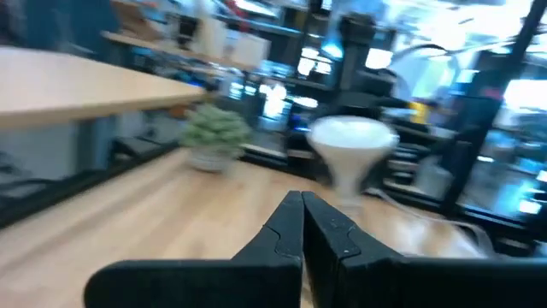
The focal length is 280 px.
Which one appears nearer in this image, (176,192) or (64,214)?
(64,214)

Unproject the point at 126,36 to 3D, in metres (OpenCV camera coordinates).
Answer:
(-1.226, -0.982, 2.243)

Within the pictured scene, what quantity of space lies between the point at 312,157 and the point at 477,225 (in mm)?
583

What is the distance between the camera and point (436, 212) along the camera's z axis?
72.0 cm

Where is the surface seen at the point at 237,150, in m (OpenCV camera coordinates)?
(-0.088, -0.014, 0.630)

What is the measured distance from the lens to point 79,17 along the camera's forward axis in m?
2.12

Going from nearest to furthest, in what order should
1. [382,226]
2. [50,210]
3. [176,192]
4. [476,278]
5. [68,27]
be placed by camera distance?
1. [476,278]
2. [50,210]
3. [176,192]
4. [382,226]
5. [68,27]

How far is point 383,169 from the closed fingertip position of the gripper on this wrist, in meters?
0.27

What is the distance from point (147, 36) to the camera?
219.6 cm

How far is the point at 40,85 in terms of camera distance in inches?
21.94

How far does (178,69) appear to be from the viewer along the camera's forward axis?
282.8 centimetres

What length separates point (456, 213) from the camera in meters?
0.70

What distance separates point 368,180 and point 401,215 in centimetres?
39.5

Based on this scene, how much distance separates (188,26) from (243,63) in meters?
0.50

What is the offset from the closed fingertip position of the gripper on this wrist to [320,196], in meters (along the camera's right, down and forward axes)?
(0.096, 0.075, 0.544)

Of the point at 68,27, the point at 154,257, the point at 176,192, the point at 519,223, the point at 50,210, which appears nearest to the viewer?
the point at 154,257

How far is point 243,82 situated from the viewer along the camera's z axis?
236.1 cm

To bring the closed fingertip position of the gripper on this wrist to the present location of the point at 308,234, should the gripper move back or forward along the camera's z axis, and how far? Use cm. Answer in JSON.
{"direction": "back", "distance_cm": 2.6}

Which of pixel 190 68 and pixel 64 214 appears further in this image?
pixel 190 68

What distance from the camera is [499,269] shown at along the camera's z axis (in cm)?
3.5

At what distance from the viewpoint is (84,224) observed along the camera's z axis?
37.2 cm

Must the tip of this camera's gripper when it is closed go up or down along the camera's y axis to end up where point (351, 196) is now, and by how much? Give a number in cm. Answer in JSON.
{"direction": "down", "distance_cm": 2.8}

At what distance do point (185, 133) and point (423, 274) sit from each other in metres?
0.60

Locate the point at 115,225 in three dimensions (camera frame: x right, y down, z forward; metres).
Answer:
(-0.226, 0.097, 0.387)

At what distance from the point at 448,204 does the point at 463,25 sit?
2.07 metres

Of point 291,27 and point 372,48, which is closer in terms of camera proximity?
point 372,48

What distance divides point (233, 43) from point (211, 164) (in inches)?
68.22
